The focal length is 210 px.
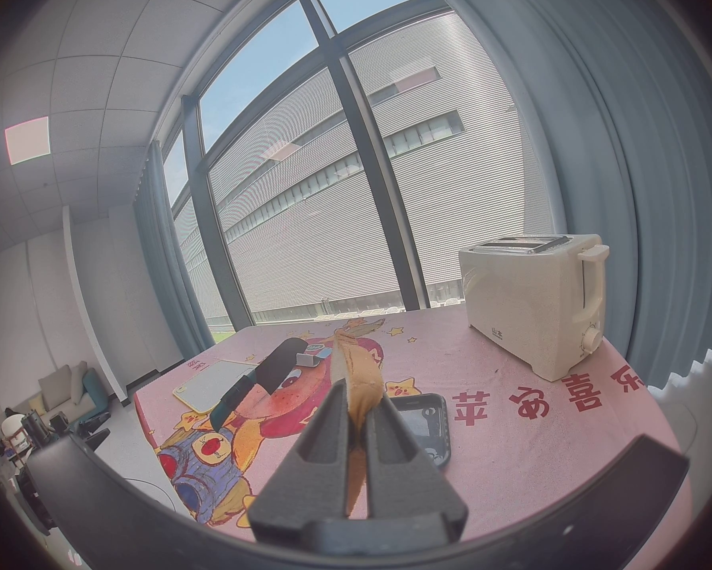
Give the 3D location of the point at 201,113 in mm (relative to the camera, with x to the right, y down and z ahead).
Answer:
(-1281, -1395, 1115)

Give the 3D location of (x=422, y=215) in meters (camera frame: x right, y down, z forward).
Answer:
(0.252, -0.265, 0.738)

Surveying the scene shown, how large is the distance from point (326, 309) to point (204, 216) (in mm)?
1136

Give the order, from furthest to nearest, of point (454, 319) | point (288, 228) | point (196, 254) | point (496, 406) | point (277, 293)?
point (196, 254) → point (277, 293) → point (288, 228) → point (454, 319) → point (496, 406)

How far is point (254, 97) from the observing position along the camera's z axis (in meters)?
0.83

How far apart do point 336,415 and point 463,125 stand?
2.782 ft

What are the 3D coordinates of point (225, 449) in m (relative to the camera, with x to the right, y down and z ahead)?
(-0.186, 0.237, 0.218)

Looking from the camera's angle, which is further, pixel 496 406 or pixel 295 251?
pixel 295 251

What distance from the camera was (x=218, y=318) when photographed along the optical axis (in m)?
1.77

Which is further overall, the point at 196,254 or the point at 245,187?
the point at 196,254

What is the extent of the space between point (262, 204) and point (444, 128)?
3.214ft

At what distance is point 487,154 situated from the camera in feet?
1.81

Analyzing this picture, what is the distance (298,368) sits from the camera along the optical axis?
16.06 inches

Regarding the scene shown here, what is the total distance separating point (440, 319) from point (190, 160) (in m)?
1.89

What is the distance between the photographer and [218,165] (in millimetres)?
1148

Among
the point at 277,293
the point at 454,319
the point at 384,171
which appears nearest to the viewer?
the point at 454,319

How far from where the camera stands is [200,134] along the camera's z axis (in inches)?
46.25

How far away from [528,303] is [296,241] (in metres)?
1.02

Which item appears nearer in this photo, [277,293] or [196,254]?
[277,293]

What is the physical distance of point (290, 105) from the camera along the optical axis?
76.6 cm

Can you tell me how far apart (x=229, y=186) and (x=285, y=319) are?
962 mm

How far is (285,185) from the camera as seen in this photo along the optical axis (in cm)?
94.6

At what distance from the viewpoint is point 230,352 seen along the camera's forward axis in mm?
542
